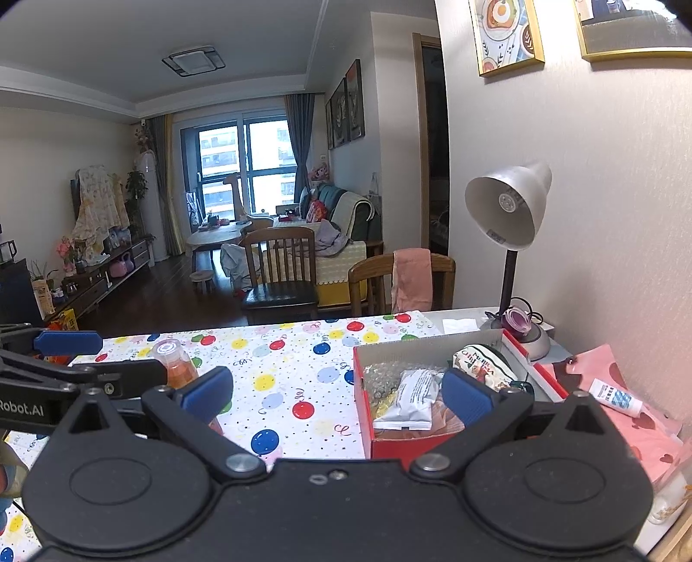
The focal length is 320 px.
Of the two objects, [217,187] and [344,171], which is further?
[217,187]

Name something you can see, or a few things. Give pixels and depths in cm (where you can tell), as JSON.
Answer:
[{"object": "silver desk lamp", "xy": [510, 212], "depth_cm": 45.9}, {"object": "printed cloth pouch", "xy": [480, 365]}, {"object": "pink heart-printed sheet", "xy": [640, 432]}, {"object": "open red cardboard box", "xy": [368, 389]}, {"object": "white crinkled snack packet", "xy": [411, 398], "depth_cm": 36.8}, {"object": "small white tube", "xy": [616, 396]}]

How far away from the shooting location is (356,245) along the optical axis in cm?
208.6

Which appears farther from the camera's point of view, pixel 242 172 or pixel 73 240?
pixel 242 172

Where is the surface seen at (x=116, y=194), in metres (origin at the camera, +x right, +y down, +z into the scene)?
(-2.940, -1.322, 3.353)

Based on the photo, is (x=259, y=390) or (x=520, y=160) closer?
(x=259, y=390)

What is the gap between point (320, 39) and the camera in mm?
2132

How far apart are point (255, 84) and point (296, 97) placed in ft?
2.415

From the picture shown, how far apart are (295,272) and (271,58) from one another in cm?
277.4

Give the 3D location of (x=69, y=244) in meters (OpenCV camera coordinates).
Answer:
(-2.806, -0.523, 2.453)

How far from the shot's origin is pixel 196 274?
10.284 feet

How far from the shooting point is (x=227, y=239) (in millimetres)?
3243

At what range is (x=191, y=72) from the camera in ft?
9.156

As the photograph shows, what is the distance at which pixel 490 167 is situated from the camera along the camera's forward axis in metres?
0.879

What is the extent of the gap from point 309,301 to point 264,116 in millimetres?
3907

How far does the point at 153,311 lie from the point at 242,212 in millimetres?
2338

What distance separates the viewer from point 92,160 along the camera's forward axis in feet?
9.375

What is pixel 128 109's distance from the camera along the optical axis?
10.551ft
